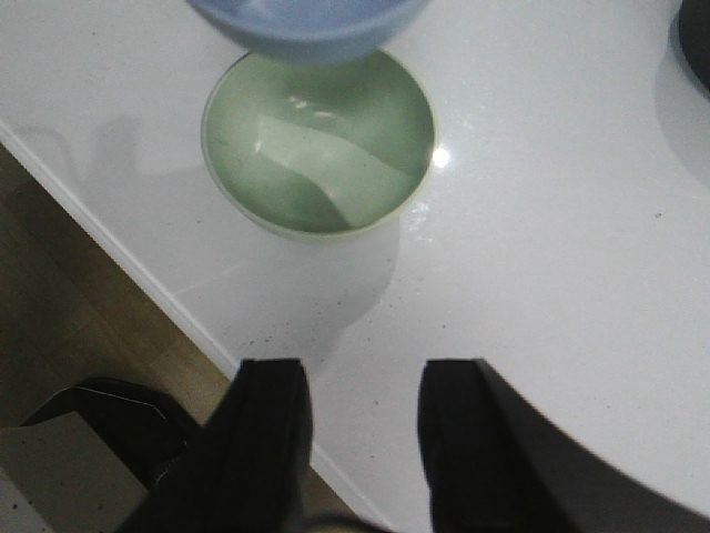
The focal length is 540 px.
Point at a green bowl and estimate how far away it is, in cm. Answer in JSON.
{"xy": [318, 150], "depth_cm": 35.3}
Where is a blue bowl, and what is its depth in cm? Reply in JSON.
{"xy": [324, 38], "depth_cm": 21.0}
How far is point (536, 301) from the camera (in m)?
0.34
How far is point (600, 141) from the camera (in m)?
0.39
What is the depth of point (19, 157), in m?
0.36
